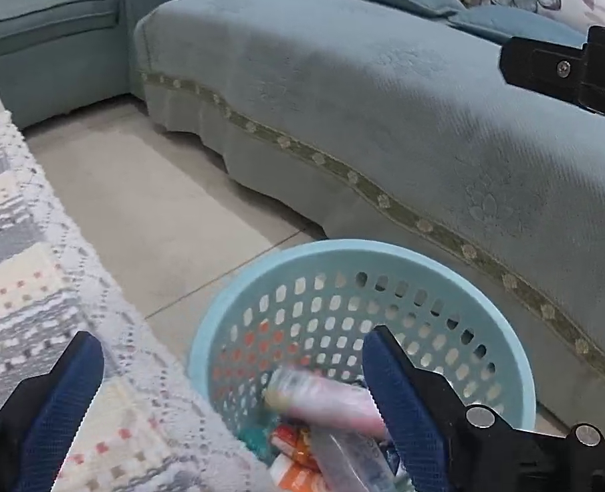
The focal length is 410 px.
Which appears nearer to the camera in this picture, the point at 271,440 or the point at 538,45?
the point at 538,45

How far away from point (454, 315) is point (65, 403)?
353 millimetres

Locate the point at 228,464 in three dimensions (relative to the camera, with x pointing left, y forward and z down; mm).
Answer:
(29, 161, 97)

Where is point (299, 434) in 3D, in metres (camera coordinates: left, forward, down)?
(-0.002, 0.436, 0.214)

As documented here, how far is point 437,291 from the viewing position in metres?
0.377

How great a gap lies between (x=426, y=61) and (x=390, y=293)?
1.370ft

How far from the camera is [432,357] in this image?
1.322 feet

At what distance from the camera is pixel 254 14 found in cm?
76.2

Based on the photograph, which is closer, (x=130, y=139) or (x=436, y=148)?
(x=436, y=148)

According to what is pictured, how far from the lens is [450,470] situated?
0.229 ft

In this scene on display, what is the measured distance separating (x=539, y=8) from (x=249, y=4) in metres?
0.729

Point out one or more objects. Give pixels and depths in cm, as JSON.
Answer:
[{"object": "blue-green sofa", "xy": [402, 108], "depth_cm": 58.8}, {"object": "light blue perforated basket", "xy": [489, 322], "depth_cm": 33.9}, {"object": "pink tube", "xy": [328, 399], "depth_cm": 40.2}, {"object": "orange packet", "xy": [305, 486], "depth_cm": 40.1}]

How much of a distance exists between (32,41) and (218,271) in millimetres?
888

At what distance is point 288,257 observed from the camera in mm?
360

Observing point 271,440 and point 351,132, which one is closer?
point 271,440

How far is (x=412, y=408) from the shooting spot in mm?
90

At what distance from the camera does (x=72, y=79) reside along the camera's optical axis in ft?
3.533

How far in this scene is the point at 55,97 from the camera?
1.071m
